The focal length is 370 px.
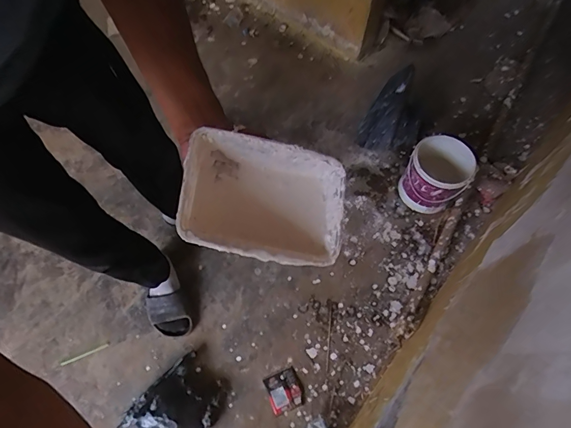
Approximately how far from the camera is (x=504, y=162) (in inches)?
49.36

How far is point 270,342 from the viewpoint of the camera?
40.84 inches

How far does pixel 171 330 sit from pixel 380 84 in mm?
1123

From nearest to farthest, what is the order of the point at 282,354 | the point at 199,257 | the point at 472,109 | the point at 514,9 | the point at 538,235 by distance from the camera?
the point at 538,235 < the point at 282,354 < the point at 199,257 < the point at 472,109 < the point at 514,9

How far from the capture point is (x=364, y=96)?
54.66 inches

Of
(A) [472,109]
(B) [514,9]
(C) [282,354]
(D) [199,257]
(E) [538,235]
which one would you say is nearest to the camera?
(E) [538,235]

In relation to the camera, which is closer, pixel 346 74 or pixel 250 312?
pixel 250 312

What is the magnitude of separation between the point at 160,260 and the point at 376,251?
641 mm

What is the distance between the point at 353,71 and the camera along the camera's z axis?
4.799 ft

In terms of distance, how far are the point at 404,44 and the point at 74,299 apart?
1.490 m

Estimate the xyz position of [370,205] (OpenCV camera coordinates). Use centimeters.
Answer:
(27.4, -2.7, 121.4)

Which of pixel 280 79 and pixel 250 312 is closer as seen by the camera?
pixel 250 312

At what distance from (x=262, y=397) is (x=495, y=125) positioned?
114.5cm

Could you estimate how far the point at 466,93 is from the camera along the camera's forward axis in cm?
145.2

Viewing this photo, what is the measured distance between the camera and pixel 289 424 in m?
0.946

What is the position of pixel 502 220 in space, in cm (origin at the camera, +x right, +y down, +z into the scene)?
(56.3, 1.7, 97.5)

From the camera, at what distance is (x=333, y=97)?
1379 millimetres

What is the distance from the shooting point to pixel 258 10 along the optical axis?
1566mm

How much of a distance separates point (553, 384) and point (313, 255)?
243 millimetres

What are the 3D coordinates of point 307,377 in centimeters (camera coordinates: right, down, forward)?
(5.7, 43.6, 99.5)

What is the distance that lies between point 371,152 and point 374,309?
0.540 metres

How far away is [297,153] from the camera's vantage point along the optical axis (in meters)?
0.410

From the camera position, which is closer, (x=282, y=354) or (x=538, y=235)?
(x=538, y=235)
